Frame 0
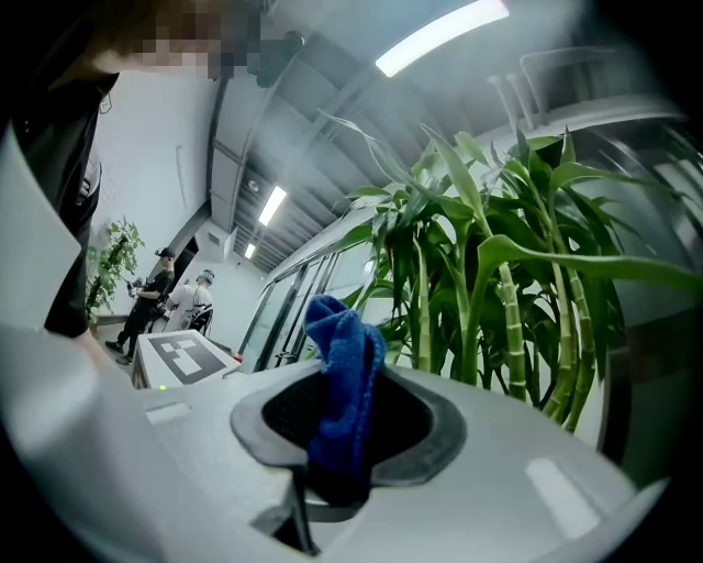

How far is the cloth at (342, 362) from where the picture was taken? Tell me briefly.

Close to 0.08 m.

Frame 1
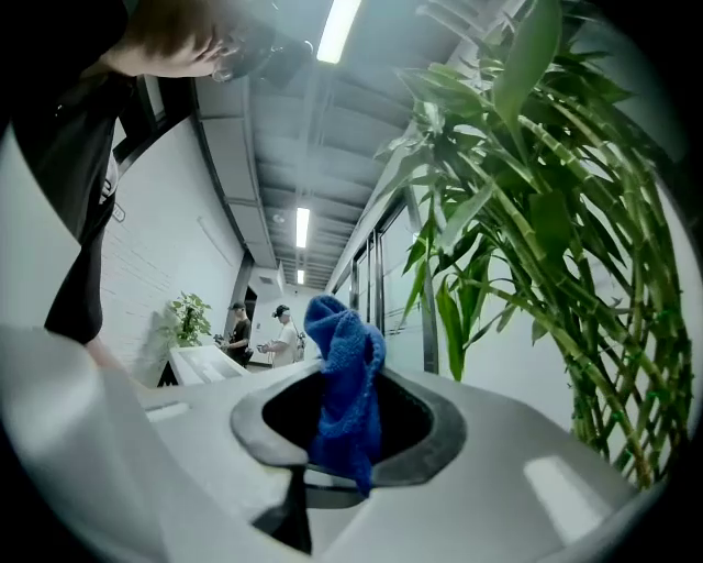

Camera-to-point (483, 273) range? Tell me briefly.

Estimated at 0.31 m.

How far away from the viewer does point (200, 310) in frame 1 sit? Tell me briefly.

I'd estimate 1.89 m.

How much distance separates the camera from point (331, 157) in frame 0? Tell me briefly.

About 1.90 m.

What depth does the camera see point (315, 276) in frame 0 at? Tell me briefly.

2.05 m, roughly.

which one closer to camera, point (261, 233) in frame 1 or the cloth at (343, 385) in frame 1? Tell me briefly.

Pretty sure it's the cloth at (343, 385) in frame 1.

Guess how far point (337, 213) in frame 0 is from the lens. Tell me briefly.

2.76 m from the camera.

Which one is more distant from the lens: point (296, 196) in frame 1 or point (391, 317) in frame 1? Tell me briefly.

That's point (296, 196) in frame 1.

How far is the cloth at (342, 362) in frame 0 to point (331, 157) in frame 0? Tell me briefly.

Looks like 2.48 m.

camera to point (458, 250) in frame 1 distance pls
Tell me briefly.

Depth: 0.29 m.

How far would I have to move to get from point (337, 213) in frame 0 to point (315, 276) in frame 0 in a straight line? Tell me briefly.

1.33 m or so.

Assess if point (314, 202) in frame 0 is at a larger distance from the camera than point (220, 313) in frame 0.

no

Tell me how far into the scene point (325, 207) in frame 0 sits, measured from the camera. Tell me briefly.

Somewhere near 2.67 m.

